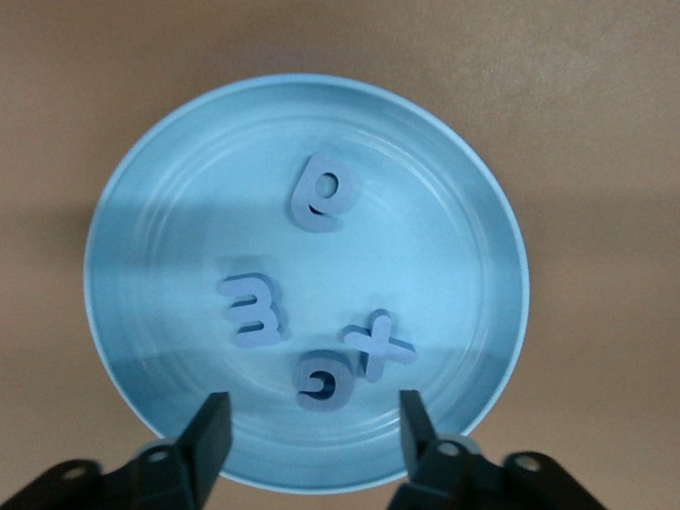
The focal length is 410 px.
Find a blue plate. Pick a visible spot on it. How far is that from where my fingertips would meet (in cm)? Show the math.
Where the fingertips would meet: at (315, 406), depth ~ 16.4 cm
Blue plate: at (197, 215), depth ~ 19.1 cm
Forward = object depth - fingertip depth = 19.1 - 16.4 = 2.7 cm
Right of the fingertips ~ -5.7 cm
Down from the fingertips ~ -7.9 cm
Total distance = sqrt(forward**2 + right**2 + down**2) = sqrt(2.7**2 + (-5.7)**2 + (-7.9)**2) = 10.1 cm
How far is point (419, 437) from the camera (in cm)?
12.1
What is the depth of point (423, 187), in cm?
18.4
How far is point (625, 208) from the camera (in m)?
0.192
